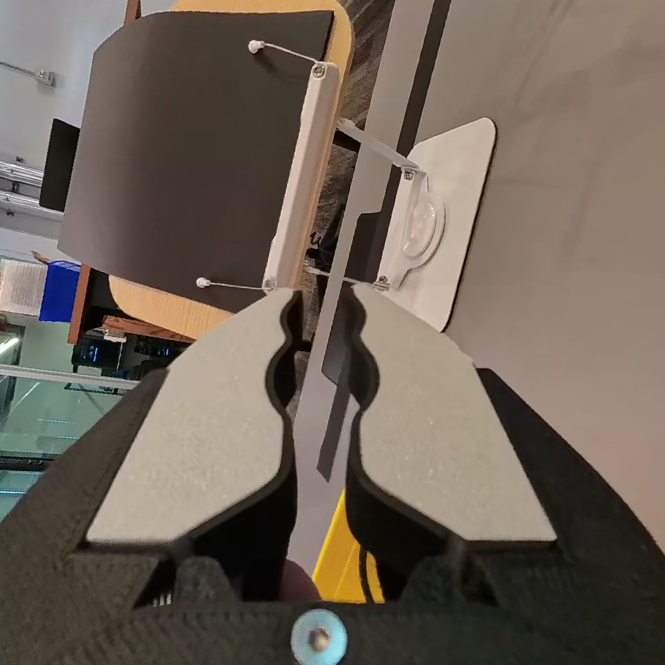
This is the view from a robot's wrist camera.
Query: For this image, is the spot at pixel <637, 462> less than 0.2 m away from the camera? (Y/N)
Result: N
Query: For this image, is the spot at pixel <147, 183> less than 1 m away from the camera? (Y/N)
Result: Y
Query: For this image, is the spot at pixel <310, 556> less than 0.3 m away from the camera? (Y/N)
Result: N
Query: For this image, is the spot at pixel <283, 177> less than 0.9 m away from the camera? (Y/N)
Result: Y
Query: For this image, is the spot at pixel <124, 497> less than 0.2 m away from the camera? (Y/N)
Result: Y
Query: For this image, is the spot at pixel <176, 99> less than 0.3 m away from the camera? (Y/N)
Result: N
